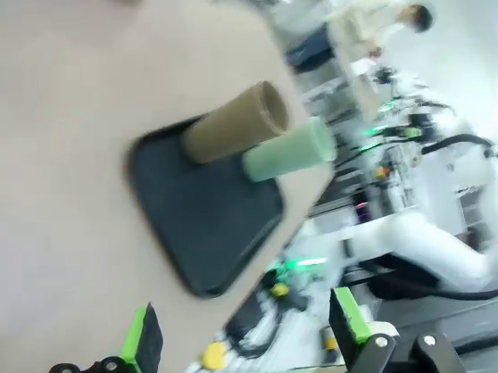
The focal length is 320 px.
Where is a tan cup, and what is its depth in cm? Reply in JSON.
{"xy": [255, 117], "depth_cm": 42.6}
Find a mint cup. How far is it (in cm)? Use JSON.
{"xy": [309, 145], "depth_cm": 54.4}
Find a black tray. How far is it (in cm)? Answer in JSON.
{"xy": [211, 217], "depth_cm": 52.2}
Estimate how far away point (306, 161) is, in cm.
56.4
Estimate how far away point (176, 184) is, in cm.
48.1
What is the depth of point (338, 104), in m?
2.983
